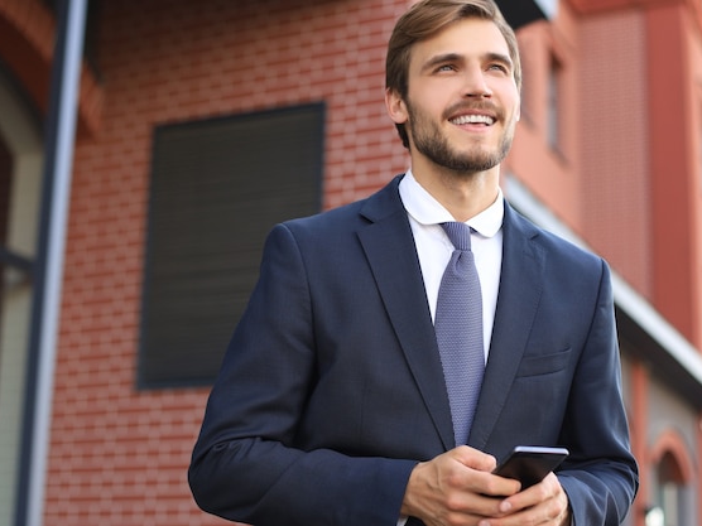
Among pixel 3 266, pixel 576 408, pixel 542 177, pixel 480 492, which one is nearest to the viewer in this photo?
pixel 480 492

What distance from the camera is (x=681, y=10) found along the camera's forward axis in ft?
62.7

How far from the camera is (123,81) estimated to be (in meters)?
8.81

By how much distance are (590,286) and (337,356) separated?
573 millimetres

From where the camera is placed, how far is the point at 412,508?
203 centimetres

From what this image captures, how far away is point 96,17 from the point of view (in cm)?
895

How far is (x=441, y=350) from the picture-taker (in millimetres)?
2229

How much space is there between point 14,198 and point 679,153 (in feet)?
40.1

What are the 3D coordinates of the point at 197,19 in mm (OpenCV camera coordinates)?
(-1102, -1750, 8550)

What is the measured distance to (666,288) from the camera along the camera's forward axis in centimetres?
1805

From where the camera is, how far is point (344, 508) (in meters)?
2.07

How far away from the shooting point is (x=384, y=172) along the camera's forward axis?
7526mm

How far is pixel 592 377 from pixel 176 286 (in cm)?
619

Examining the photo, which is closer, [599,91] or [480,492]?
[480,492]

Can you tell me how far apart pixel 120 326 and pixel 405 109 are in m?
6.18

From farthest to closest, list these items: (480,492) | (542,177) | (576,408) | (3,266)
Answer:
(542,177)
(3,266)
(576,408)
(480,492)

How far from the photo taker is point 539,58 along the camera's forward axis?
1754cm

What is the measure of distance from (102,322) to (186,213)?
0.97 meters

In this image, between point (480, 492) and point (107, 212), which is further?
point (107, 212)

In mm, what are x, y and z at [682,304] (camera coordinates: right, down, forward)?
(4991, 627, 17859)

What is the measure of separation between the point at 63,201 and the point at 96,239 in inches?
70.8

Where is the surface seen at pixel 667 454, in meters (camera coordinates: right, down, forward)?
(4.49, 2.72, 16.83)

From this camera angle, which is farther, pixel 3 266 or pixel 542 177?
pixel 542 177
